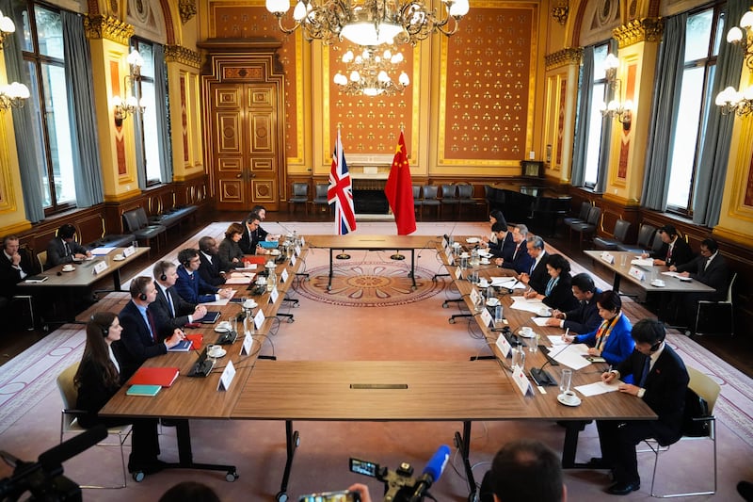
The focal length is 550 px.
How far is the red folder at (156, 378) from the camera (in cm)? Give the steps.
Edges: (130, 377), (176, 379)
True size ≈ 31.1 cm
Apparent size = √((176 - 130)² + (379 - 377)²) = 46 px
Distance = focal length · true size / apparent size = 550 · 31.1 / 46 = 371.8 cm
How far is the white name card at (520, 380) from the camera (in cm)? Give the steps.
Edges: (513, 366), (531, 395)
True size ≈ 22.8 cm
Apparent size = √((531 - 513)² + (395 - 366)²) = 34 px
Distance = focal length · true size / apparent size = 550 · 22.8 / 34 = 368.8 cm
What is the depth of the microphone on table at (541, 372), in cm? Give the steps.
Edges: (543, 346), (543, 387)
True size ≈ 28.5 cm
Apparent size = 387 - 346 = 41 px
Distance = focal length · true size / apparent size = 550 · 28.5 / 41 = 382.3 cm
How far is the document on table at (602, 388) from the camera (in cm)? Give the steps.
Edges: (579, 393), (623, 383)
True size ≈ 30.7 cm
Apparent size = √((623 - 579)² + (393 - 383)²) = 45 px
Distance = focal length · true size / apparent size = 550 · 30.7 / 45 = 375.2 cm
